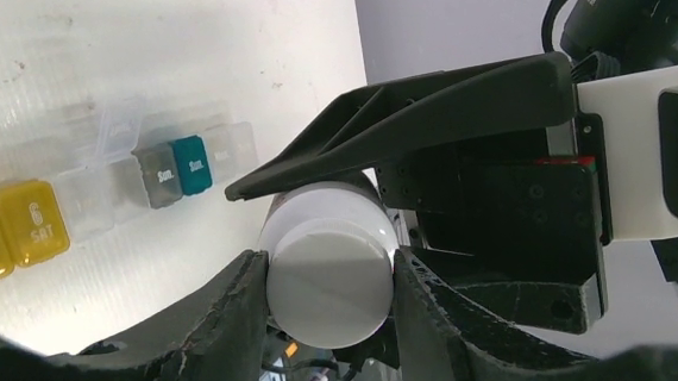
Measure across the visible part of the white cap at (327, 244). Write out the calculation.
Real size: about 5.5 cm
Opposite edges: (318, 182), (344, 347)
Size in the image = sqrt((344 - 318)^2 + (347 - 182)^2) = 167 px
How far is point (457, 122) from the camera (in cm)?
15.8
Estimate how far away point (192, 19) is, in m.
0.36
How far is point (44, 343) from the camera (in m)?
0.26
